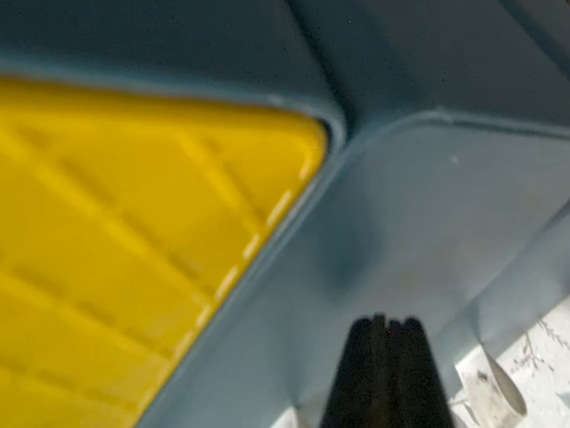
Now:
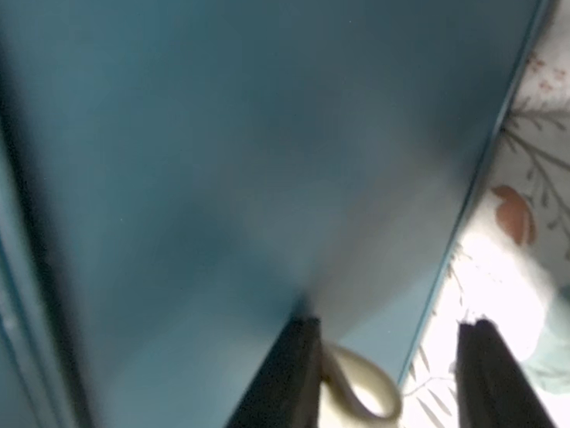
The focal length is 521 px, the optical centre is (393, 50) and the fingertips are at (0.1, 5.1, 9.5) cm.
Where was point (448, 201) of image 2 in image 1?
[543, 286]
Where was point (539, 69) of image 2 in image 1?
out of view
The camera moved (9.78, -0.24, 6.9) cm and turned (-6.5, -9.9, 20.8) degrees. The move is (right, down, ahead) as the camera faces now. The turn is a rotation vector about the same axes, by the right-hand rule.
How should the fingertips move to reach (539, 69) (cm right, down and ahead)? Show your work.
Match in image 1: out of view, so can't triangulate
Depth by eye ≈ 9.2 cm
Right of the camera = (x - centre x) · depth / focal length = (539 - 393) · 9.2 / 521 = 2.6 cm
Down from the camera = (y - centre y) · depth / focal length = (69 - 50) · 9.2 / 521 = 0.3 cm
From the fingertips = (right, down, depth) - fingertips = (2.6, 0.3, 9.2) - (0.1, 5.1, 9.5) = (2.5, -4.8, -0.3) cm
Would the fingertips close on that exact spot? no
